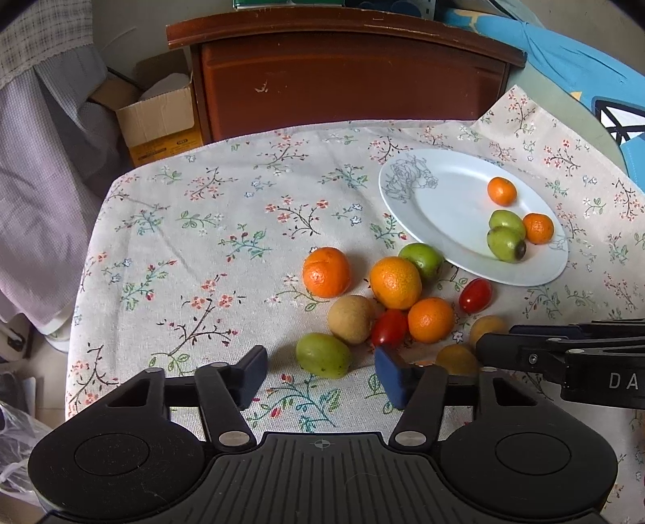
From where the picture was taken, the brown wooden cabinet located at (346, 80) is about 30.7 cm away.
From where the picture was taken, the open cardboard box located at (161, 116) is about 36.5 cm away.
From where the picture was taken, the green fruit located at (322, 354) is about 15.5 cm away.
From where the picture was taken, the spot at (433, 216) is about 25.3 cm away.
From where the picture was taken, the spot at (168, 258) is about 21.9 cm away.
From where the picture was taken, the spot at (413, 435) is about 6.3 cm away.
